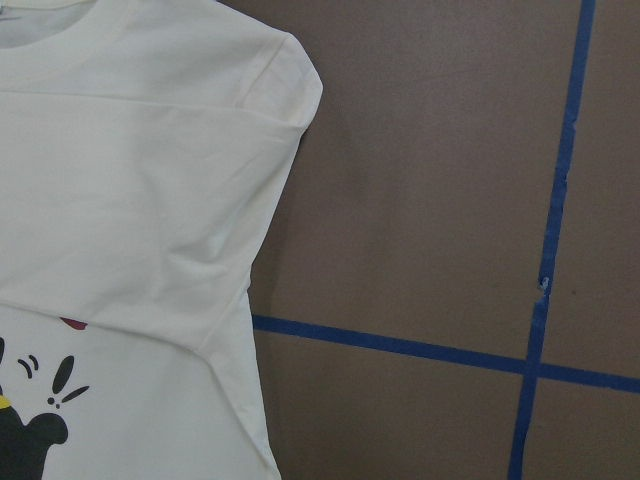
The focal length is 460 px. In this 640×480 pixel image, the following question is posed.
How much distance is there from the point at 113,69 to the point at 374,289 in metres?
0.237

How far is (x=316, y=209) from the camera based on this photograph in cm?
32.0

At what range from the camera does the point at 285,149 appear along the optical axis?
1.055 ft

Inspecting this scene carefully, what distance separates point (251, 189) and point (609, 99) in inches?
10.26

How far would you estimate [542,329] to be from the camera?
1.048ft

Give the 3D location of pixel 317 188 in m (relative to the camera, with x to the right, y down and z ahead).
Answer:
(-0.003, -0.035, 0.321)

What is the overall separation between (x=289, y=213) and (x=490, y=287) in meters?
0.148

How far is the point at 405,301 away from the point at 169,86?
222 mm

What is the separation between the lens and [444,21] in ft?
1.074

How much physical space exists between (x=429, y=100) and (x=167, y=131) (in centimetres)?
18.4

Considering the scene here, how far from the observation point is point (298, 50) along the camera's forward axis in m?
0.322

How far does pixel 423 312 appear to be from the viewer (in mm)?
319

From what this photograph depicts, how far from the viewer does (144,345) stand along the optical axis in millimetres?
310

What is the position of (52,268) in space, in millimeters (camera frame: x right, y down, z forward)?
(-181, 20, 311)

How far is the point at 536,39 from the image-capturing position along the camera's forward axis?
32.8 cm

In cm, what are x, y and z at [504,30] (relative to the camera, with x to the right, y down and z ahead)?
(13.0, -14.8, 32.8)

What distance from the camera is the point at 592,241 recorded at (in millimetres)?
322

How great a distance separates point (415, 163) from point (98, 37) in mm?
238
